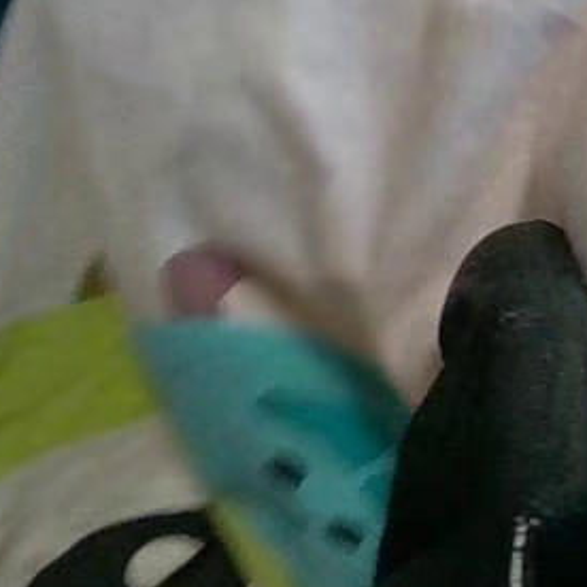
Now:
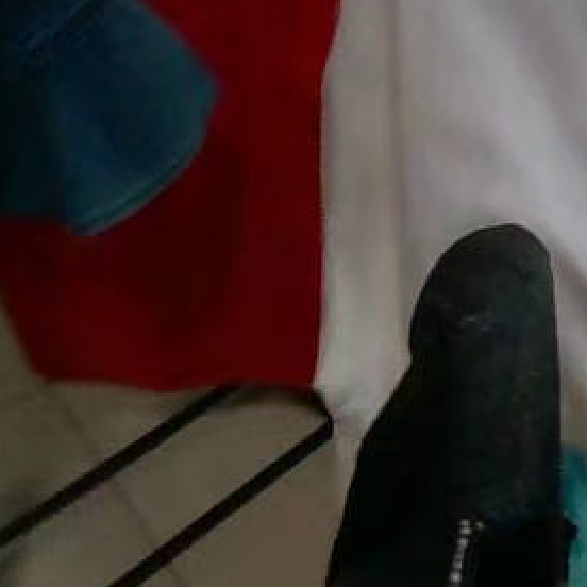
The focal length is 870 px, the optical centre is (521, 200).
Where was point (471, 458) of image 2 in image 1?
on the gripper
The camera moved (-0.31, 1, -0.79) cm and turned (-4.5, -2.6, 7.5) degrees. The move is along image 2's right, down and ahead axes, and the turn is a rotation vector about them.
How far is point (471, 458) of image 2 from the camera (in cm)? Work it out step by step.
Match in image 1: it moves with the camera, so can't triangulate
Depth ≈ 6.2 cm
